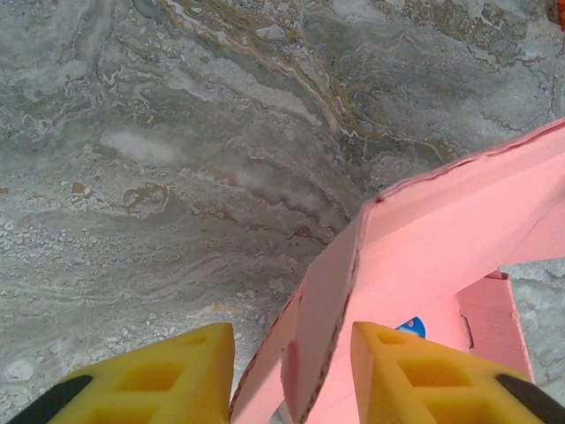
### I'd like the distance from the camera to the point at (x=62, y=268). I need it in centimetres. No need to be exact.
~16 cm

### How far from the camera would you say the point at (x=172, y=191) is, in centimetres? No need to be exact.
~18 cm

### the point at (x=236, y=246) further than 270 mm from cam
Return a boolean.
false

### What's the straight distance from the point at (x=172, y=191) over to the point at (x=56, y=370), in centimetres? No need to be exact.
~10 cm

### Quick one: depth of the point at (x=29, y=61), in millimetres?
~153 mm

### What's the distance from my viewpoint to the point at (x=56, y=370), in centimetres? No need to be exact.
~16 cm

